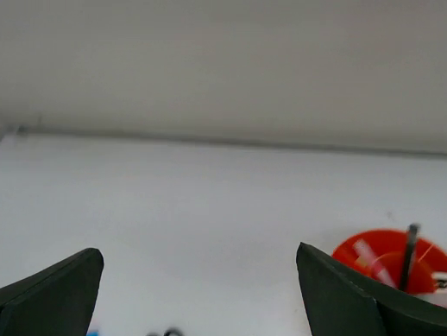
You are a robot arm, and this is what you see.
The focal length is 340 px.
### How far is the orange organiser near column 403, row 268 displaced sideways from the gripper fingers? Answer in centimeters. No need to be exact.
Right by 20 cm

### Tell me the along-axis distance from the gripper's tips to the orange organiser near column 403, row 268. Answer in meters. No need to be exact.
0.09 m

